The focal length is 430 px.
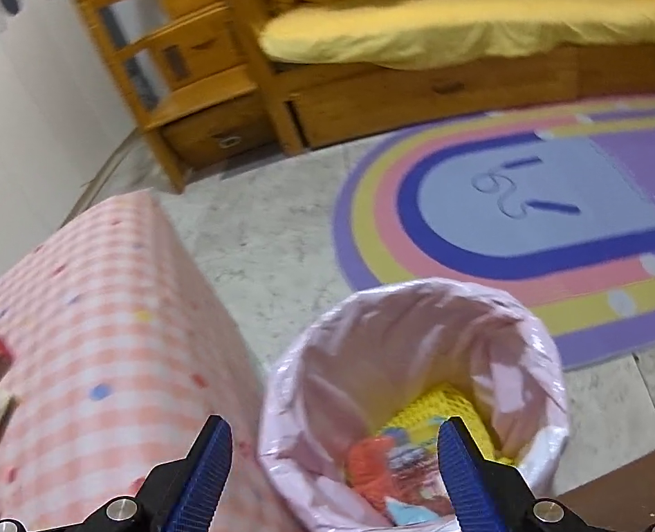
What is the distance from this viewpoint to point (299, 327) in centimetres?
82.1

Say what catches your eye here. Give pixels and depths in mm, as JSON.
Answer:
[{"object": "pink liner", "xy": [467, 321], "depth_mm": 420}, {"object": "orange glove", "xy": [370, 460], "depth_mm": 424}]

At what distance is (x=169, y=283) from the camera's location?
414mm

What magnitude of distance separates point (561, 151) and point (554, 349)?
889 millimetres

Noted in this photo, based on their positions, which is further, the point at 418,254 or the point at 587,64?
the point at 587,64

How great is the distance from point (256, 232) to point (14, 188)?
42.74 inches

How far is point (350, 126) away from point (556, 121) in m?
0.64

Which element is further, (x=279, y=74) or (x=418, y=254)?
(x=279, y=74)

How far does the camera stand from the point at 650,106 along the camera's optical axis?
3.519 ft

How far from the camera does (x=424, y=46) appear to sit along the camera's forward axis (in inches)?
43.01

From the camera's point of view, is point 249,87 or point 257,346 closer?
point 257,346

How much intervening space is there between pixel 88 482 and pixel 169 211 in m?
1.31

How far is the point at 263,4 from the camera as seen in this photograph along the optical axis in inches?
61.54

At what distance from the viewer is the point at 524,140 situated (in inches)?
42.33

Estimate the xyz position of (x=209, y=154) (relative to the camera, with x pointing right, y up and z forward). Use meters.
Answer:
(-0.431, 0.419, 1.503)

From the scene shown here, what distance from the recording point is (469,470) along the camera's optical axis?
87mm

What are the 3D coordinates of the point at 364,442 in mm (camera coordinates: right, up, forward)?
(41, -197, 449)

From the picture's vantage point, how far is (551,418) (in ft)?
0.94
